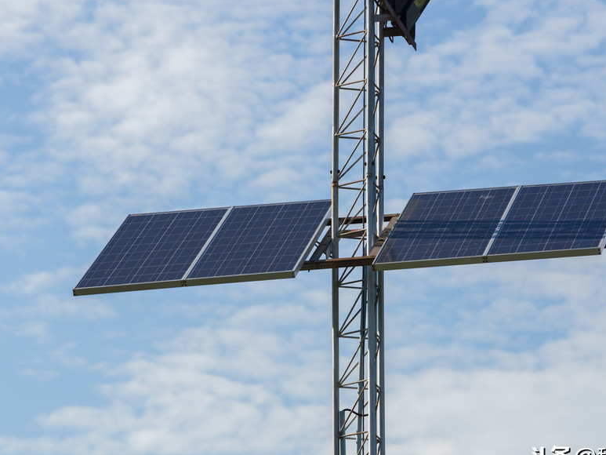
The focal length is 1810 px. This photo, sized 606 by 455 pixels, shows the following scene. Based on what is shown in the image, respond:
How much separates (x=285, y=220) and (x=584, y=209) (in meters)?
7.55

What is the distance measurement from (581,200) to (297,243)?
6.99 meters

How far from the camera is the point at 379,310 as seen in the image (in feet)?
147

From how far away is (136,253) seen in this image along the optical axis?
45.9m

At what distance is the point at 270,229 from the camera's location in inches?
1790

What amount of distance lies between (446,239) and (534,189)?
3156mm

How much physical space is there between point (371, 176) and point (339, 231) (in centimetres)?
163

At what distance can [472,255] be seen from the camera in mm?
42421

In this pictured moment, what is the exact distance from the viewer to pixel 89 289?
146 ft

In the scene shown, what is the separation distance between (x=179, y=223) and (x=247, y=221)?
2.00 m

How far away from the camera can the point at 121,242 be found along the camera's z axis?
153ft

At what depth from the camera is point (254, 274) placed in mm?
43453

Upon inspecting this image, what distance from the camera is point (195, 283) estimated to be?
144 feet

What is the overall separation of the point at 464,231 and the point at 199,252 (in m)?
6.68

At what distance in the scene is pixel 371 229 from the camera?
1750 inches

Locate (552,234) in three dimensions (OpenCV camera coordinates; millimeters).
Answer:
(5883, 176, 42626)

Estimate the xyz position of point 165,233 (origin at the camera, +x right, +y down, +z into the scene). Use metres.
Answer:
(-3.56, 0.15, 46.71)

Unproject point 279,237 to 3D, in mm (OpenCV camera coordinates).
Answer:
(-583, 243, 44850)
